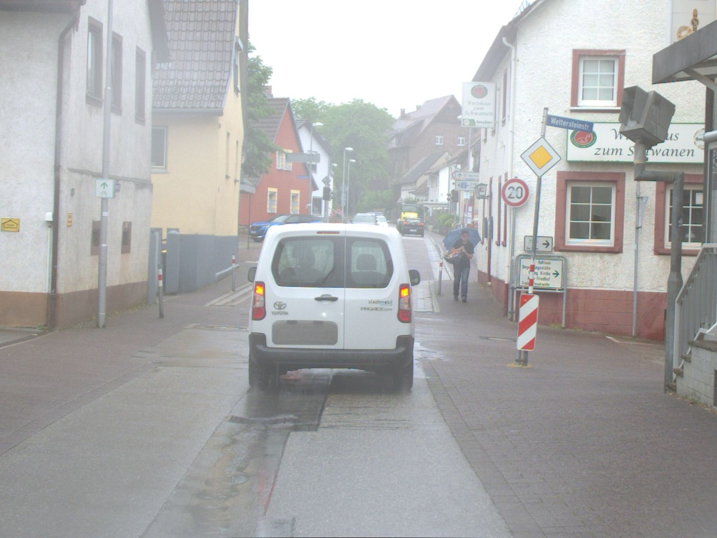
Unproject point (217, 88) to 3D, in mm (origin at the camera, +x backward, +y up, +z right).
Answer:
(-39902, 4654, -3671)

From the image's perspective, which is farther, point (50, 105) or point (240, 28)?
point (240, 28)

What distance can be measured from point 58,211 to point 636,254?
1259 centimetres

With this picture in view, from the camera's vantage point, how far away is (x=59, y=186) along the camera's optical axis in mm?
23826

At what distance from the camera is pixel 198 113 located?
3929cm

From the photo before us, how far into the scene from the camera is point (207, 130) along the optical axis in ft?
130

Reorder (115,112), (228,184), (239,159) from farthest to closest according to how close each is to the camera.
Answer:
(239,159) → (228,184) → (115,112)

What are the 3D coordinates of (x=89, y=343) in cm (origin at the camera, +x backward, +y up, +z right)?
(-2189, -105, -384)

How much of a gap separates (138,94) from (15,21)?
438 cm

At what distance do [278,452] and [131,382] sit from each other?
214 cm

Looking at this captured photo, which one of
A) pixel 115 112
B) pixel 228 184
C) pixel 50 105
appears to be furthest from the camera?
pixel 228 184

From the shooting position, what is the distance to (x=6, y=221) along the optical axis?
2392 cm

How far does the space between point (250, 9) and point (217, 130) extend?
13.1ft

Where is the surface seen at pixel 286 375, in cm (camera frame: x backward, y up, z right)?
(-1626, -112, -76)

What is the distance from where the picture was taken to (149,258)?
2946 cm

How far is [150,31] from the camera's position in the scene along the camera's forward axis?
95.0 ft

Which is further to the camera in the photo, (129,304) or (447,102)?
(129,304)

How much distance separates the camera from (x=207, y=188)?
39.7m

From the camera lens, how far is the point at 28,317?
78.3 feet

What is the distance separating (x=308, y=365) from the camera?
1568cm

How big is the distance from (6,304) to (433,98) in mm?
7731

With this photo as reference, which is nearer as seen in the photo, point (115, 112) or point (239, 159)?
point (115, 112)

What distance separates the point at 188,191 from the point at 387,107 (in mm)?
19242
